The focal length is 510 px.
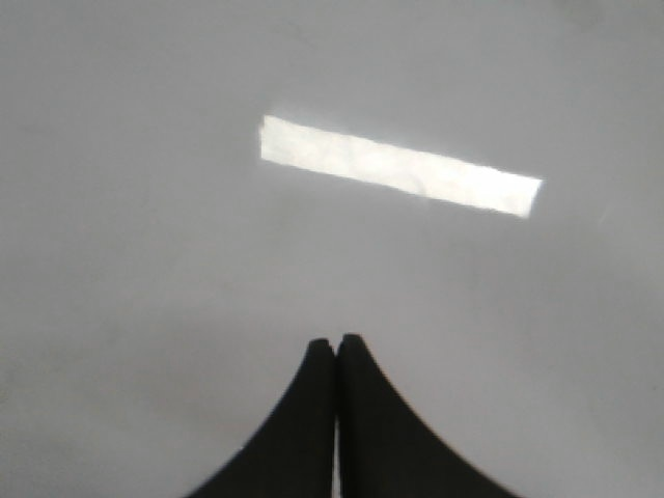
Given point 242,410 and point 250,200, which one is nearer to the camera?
point 242,410

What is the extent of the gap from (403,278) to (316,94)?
0.093 m

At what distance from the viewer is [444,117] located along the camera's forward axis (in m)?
0.233

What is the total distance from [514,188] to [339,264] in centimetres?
8.4

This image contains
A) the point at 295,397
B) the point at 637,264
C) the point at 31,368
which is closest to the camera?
the point at 295,397

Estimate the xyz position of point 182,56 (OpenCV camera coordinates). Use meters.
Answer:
(-0.070, -0.083, 0.233)

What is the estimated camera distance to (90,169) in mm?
213

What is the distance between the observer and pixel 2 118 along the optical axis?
218mm

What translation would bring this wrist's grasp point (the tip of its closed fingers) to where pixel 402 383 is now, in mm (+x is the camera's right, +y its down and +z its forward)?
(24, 24, 77)

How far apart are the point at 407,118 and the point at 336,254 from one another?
73 millimetres

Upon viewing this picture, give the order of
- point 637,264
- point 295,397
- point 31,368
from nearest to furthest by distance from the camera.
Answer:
point 295,397, point 31,368, point 637,264

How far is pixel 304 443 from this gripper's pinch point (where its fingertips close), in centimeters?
4.3

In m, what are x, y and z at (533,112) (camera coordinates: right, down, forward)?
(0.091, -0.058, 0.237)

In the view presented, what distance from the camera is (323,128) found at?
8.90 inches

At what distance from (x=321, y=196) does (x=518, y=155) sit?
0.091m

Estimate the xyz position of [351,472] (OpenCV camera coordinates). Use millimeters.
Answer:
(2, 38, 82)

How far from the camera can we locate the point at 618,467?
192mm

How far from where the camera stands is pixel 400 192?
21.9cm

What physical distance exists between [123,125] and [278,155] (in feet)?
0.221

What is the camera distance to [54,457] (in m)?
0.183

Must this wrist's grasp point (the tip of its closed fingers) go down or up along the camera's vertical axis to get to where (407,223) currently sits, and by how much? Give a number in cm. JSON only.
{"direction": "up", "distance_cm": 3.8}

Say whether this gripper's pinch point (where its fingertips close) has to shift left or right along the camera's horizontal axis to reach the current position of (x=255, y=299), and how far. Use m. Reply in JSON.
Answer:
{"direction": "left", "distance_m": 0.033}

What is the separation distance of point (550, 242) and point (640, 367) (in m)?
0.060

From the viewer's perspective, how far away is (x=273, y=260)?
0.675 ft

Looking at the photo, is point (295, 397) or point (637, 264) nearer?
point (295, 397)

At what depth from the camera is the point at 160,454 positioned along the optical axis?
0.608 feet
